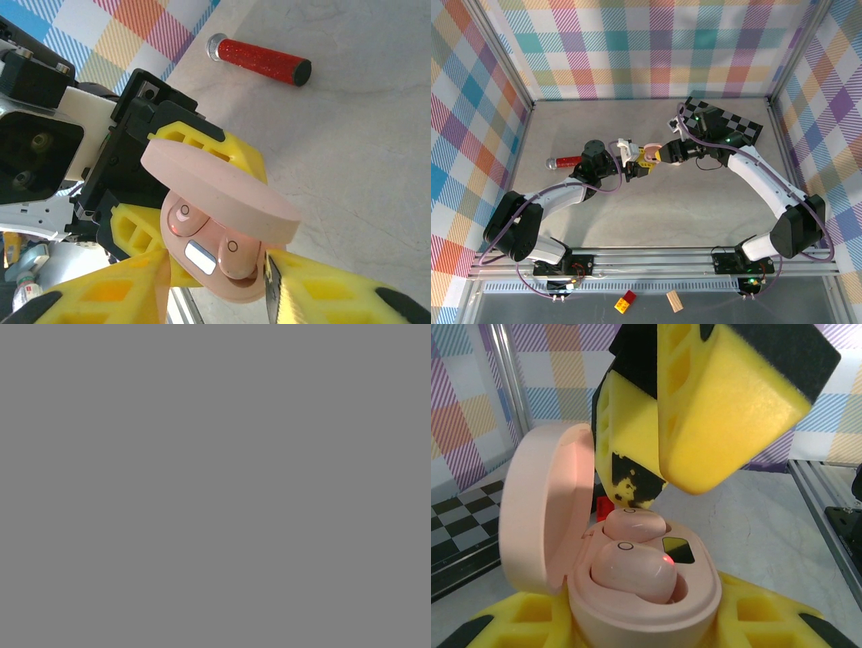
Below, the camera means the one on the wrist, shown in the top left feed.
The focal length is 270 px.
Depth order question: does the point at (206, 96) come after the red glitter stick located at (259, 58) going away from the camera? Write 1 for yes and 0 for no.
1

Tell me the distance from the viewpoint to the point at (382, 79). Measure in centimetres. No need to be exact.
The depth is 32 centimetres.

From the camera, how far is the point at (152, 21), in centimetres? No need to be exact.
It's 62 centimetres away.

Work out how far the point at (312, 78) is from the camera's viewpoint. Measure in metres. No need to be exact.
Around 0.38 metres.

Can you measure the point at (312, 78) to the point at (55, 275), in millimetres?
Around 813 millimetres, point to point.

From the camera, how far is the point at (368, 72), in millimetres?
The point at (368, 72) sits about 333 millimetres away.

